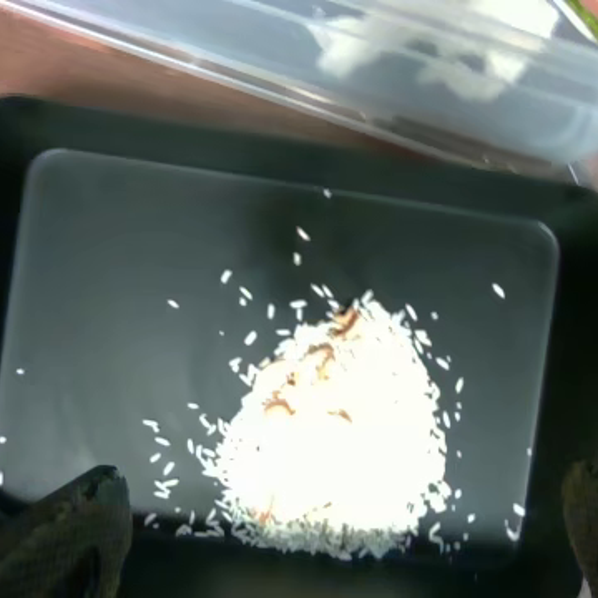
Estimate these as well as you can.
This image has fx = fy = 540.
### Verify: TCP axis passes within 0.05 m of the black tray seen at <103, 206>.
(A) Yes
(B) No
(B)

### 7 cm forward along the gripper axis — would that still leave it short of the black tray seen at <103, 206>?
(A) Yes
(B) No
(A)

